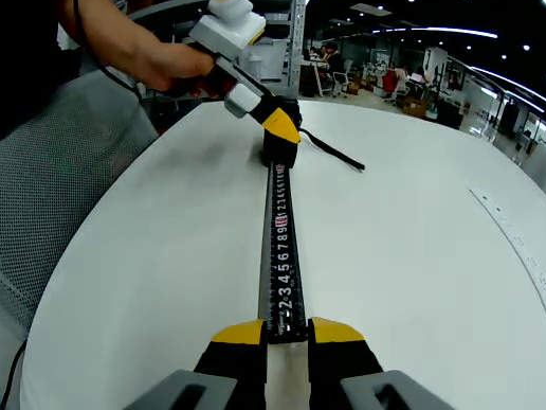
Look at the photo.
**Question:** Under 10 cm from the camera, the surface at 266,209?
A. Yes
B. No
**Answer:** B

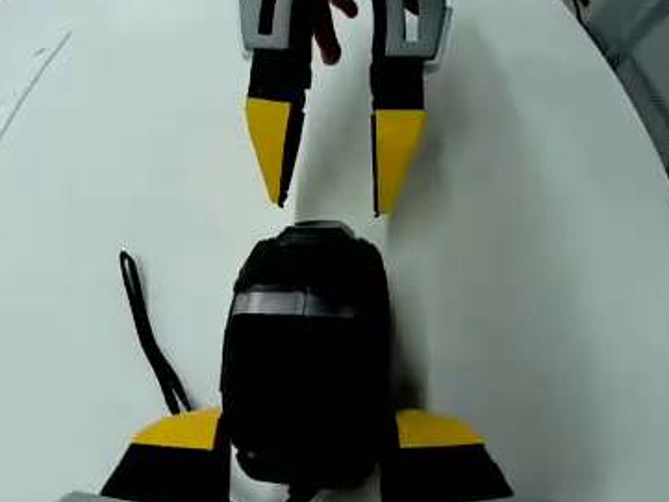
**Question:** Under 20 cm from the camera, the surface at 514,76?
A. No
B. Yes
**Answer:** A

